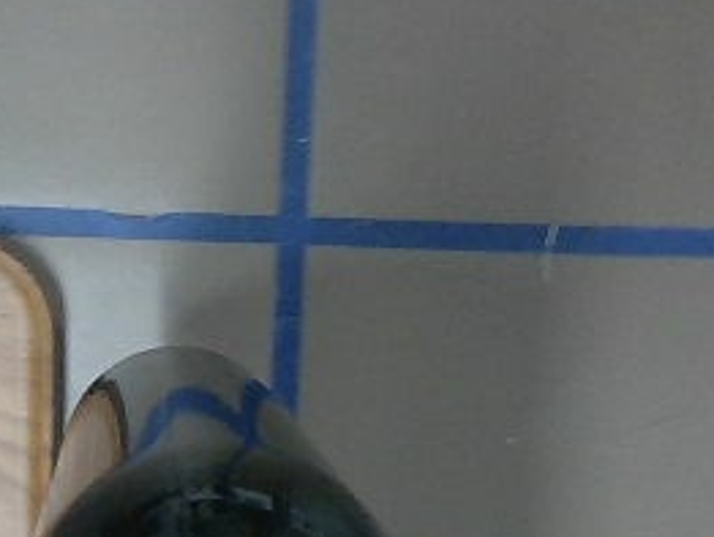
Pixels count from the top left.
The distance between the camera and the point at (x=666, y=121) comes out to 45.2 centimeters.
The point at (x=470, y=189) has a depth from the camera of 44.8 centimeters.
Seen from the camera, the point at (x=342, y=382) lies at a depth of 44.9 centimeters.
The point at (x=254, y=107) lies at roughly 43.8 centimeters from the camera.
The distance from the camera to the point at (x=104, y=200) is 43.5 centimeters.
The point at (x=592, y=298) appears at a camera distance of 45.6 centimeters.
